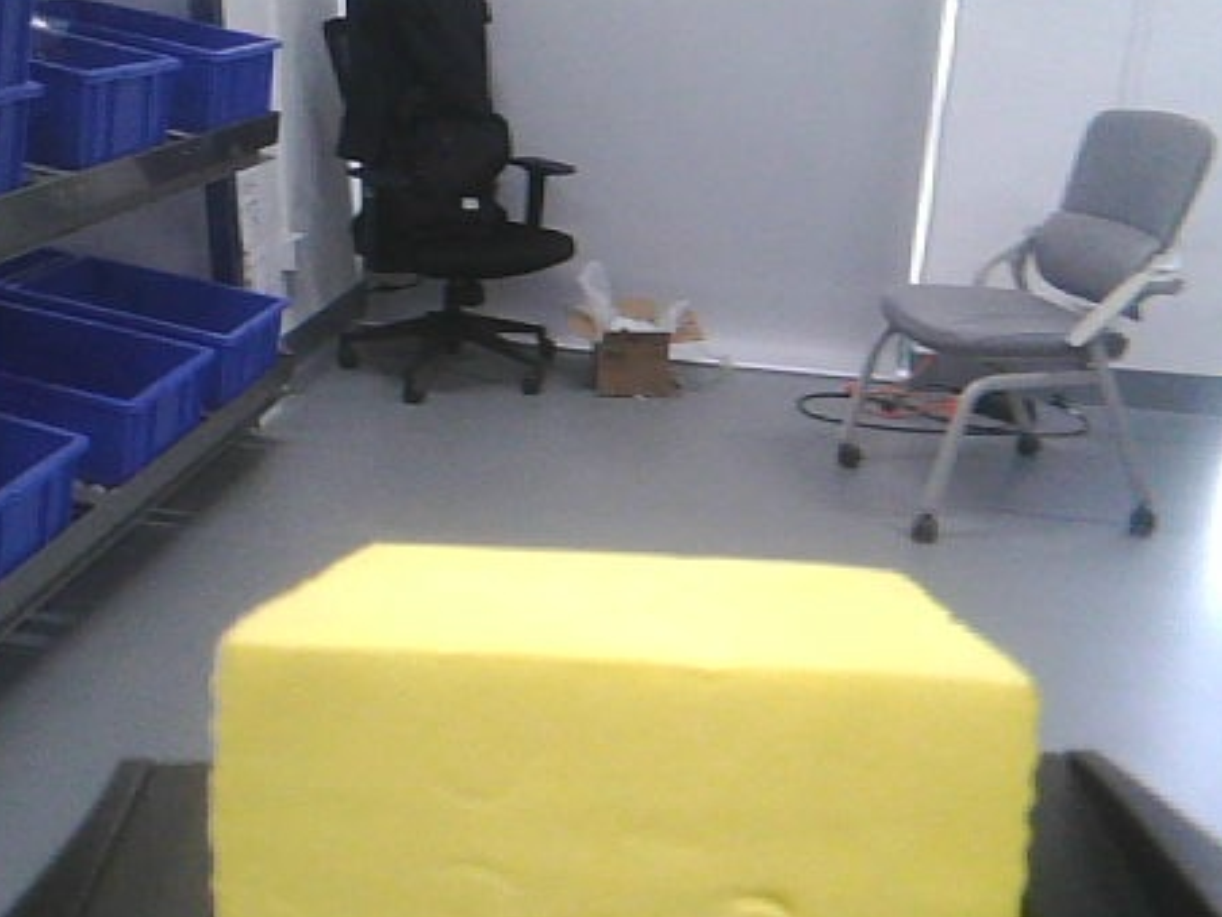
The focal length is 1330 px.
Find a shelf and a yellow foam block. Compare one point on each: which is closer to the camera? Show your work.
Shelf: pixel (47, 204), depth ~ 200.7 cm
Yellow foam block: pixel (625, 883), depth ~ 8.3 cm
Comparison: 8.3 < 200.7
Closer: yellow foam block
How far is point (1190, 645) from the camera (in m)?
2.433
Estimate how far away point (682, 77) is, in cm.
371.6
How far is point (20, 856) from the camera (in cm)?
172.3
